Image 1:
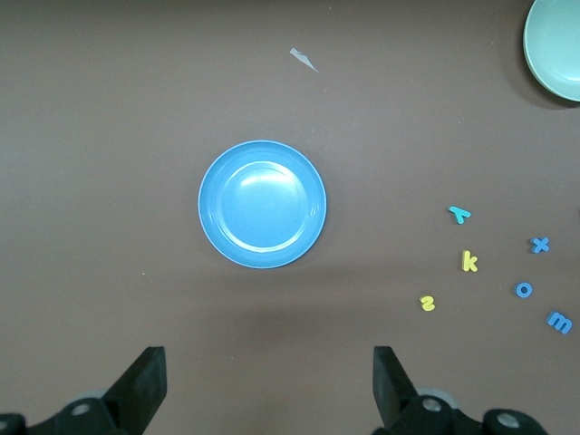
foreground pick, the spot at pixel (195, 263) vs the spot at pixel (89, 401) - the spot at pixel (89, 401)
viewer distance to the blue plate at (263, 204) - 56.0cm
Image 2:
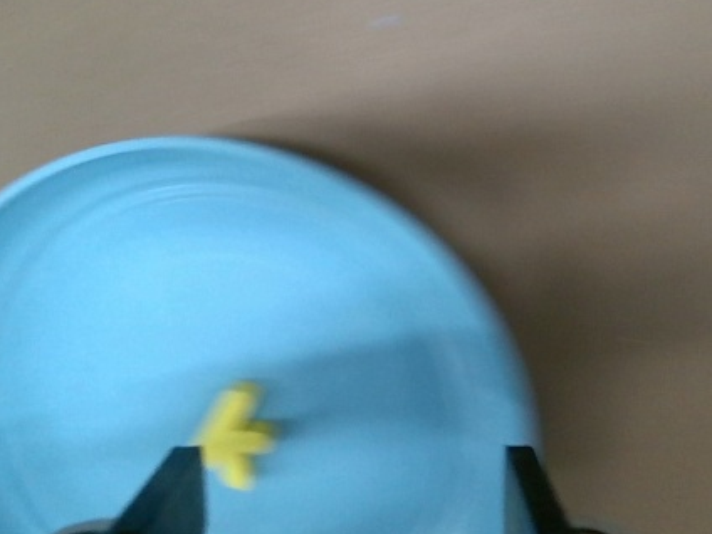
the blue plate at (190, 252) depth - 21.1cm
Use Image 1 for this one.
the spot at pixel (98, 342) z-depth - 58.6cm
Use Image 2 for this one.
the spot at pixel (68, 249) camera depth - 21.3cm
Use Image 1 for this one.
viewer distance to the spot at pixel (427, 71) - 54.9cm
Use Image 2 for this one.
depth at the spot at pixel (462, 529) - 21.8cm
